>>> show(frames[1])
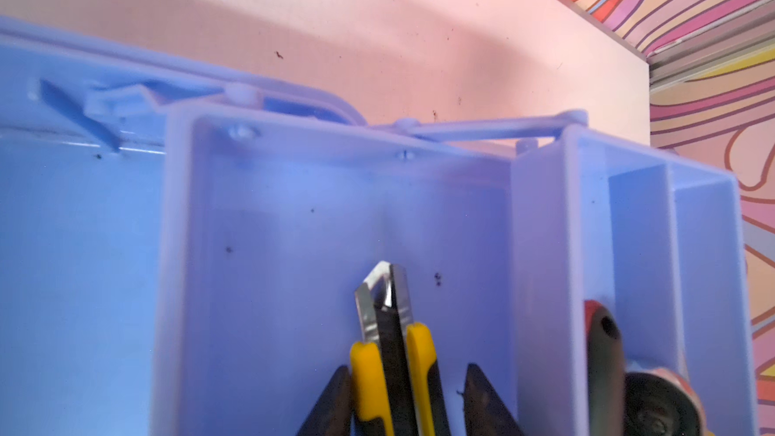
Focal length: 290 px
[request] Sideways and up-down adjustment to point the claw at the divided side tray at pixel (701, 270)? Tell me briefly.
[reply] Shift it 13.6 cm right and 0.6 cm up.
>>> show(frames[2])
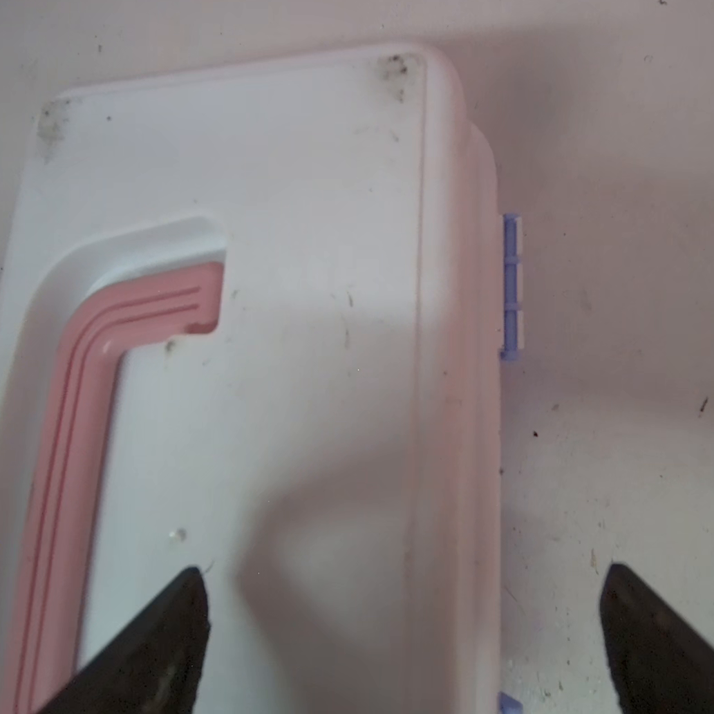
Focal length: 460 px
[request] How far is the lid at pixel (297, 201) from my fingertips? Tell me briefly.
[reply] The lid at pixel (297, 201) is 8.7 cm away.
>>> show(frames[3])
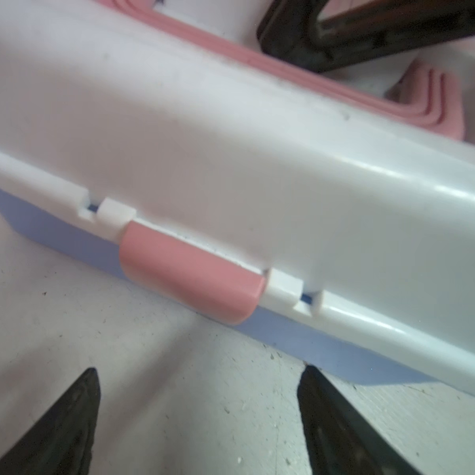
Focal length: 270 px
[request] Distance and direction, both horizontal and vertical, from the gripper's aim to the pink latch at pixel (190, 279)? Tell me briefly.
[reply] Move 0.2 cm left and 3.9 cm up.
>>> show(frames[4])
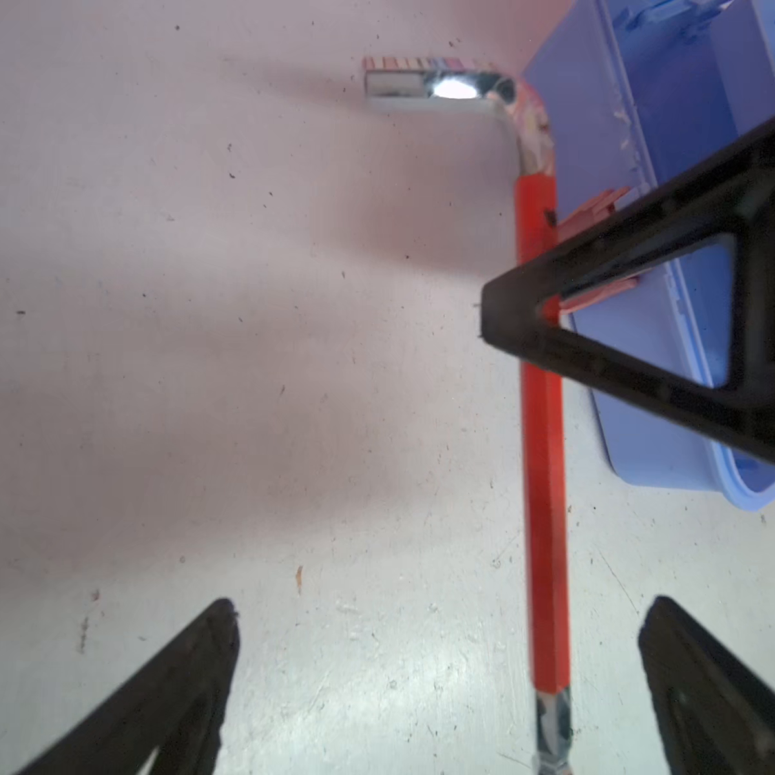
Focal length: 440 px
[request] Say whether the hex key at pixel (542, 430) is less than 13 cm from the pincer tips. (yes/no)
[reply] yes
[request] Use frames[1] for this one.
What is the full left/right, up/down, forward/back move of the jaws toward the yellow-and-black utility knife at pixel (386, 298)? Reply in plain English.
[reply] 0.5 cm left, 1.8 cm up and 1.6 cm forward to reach the yellow-and-black utility knife at pixel (386, 298).
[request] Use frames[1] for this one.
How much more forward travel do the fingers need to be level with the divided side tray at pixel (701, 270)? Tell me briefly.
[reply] About 4.5 cm, forward only.
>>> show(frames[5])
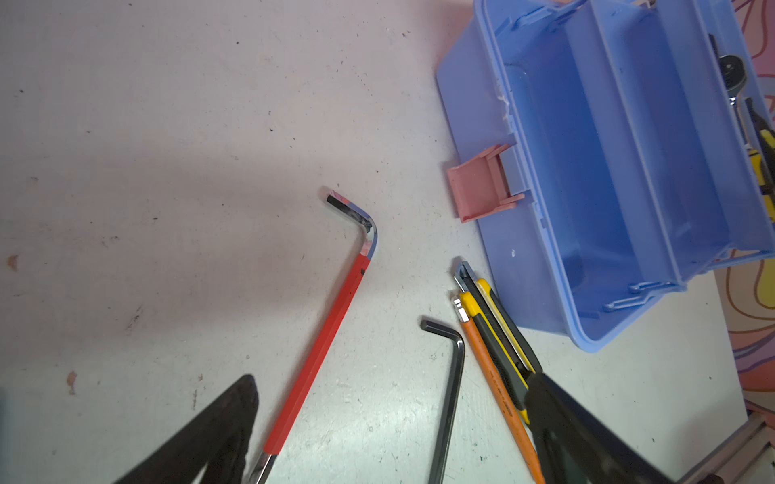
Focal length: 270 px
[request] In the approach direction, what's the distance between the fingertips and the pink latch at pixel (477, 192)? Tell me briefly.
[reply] Still 16.6 cm.
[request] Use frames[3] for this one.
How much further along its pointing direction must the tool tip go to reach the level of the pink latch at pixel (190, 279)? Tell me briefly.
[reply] Estimated 0.6 cm.
